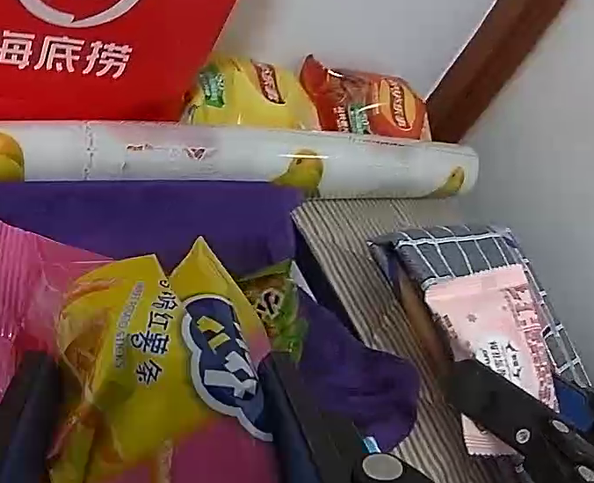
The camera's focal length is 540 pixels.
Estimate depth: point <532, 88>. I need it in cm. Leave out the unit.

67.9

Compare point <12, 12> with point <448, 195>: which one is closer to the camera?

point <12, 12>

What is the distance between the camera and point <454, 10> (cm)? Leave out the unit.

63.4

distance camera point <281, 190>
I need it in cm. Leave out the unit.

41.2

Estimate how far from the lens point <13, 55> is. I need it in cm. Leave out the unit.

28.5

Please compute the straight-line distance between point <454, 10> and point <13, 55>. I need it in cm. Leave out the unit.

54.9

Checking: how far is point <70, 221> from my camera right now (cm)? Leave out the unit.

31.6

